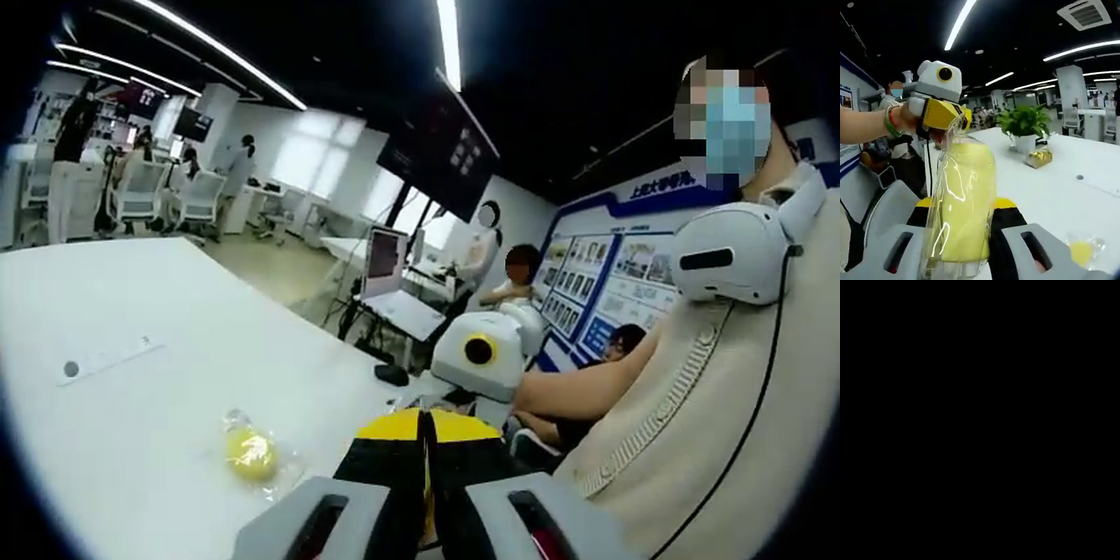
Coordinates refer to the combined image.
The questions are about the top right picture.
<question>which one closer to camera, point (x=981, y=113) or the bagged yellow block at (x=962, y=202)? Return JSON.</question>
<answer>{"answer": "bagged yellow block at (x=962, y=202)"}</answer>
<question>camera to point (x=889, y=217) distance pls
(Unit: centimeters) Return JSON.</question>
<answer>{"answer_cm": 23.9}</answer>
<question>What's the 3D distance point (x=1059, y=147) to the bagged yellow block at (x=962, y=202), in centimeters? Return JSON.</question>
<answer>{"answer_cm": 95.0}</answer>
<question>Depth to point (x=1060, y=91), please. (Unit: centimeters) Return JSON.</question>
<answer>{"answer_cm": 431.1}</answer>
<question>How far from the camera would you say point (x=1008, y=192) is, in centimeters? Return JSON.</question>
<answer>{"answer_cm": 48.5}</answer>
<question>How far away from the viewer does point (x=1009, y=193) sit, in centimeters? Return JSON.</question>
<answer>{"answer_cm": 47.9}</answer>
